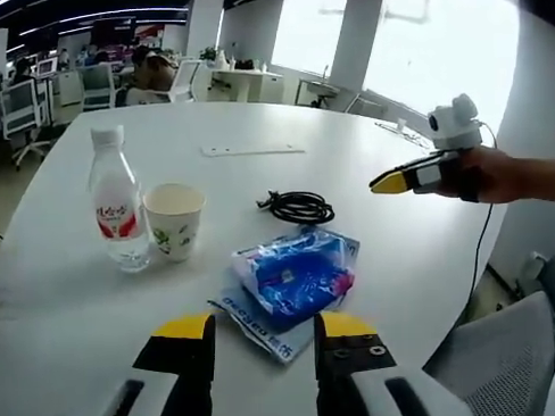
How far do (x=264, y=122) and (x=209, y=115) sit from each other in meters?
0.208

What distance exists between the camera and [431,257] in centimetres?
39.5

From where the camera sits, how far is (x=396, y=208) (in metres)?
0.520

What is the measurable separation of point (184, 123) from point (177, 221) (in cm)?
58.9

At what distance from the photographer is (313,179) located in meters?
0.545

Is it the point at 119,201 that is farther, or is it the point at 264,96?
the point at 264,96

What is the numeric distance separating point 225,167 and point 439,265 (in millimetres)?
489

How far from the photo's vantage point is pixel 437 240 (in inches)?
17.66

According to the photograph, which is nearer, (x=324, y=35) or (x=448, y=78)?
(x=448, y=78)

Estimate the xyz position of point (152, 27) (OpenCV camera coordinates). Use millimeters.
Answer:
(-3039, -4555, 4136)

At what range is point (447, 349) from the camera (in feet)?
0.755

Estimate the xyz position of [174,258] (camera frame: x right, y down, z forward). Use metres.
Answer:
(-0.127, 0.063, 0.274)

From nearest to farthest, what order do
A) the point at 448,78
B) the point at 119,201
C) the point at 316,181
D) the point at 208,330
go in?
the point at 208,330
the point at 119,201
the point at 316,181
the point at 448,78

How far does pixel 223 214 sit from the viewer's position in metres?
0.378

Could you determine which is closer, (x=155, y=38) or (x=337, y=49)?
(x=337, y=49)

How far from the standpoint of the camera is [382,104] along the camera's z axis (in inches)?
99.43

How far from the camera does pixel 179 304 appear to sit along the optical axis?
0.234 metres

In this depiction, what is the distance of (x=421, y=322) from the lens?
10.53 inches

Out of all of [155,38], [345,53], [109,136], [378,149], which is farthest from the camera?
[155,38]

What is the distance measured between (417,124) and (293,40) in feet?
9.181

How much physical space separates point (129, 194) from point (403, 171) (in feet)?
1.058

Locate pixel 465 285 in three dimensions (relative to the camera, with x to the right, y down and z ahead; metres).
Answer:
(0.368, 0.148, 0.341)

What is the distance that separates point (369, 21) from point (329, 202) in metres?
3.151
